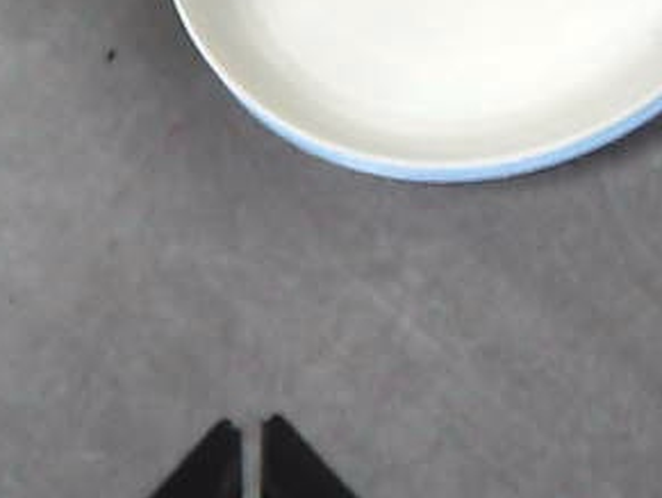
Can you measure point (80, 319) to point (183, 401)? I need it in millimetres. approx. 50 mm
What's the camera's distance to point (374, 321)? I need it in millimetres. approx. 335 mm
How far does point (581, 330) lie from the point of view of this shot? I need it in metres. approx. 0.317 m
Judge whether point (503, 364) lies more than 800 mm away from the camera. no
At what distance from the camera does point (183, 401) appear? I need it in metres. approx. 0.345 m
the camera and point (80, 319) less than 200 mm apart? no
